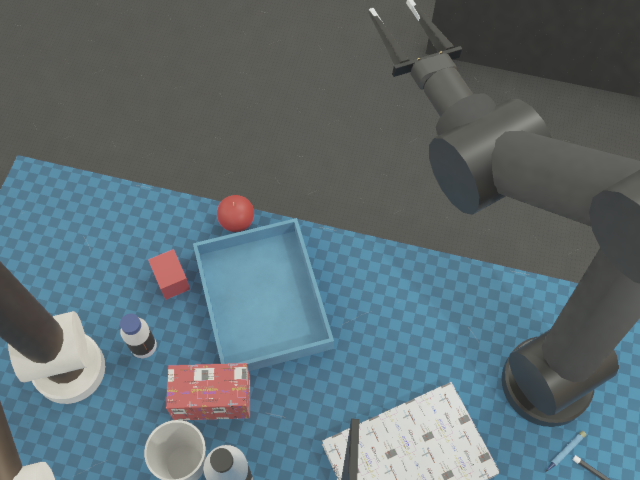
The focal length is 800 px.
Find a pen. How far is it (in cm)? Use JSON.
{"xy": [566, 450], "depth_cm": 123.0}
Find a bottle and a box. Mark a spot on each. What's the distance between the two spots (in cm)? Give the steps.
Bottle: pixel (226, 464), depth ~ 105.3 cm
Box: pixel (208, 391), depth ~ 119.8 cm
Difference in the image plane ~ 8.1 cm
Depth difference = 119.8 - 105.3 = 14.5 cm
Distance = sqrt(difference in the image plane**2 + depth difference**2) = sqrt(8.1**2 + 14.5**2) = 16.6 cm
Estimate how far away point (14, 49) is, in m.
2.589
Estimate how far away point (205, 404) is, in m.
1.189
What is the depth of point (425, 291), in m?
1.355
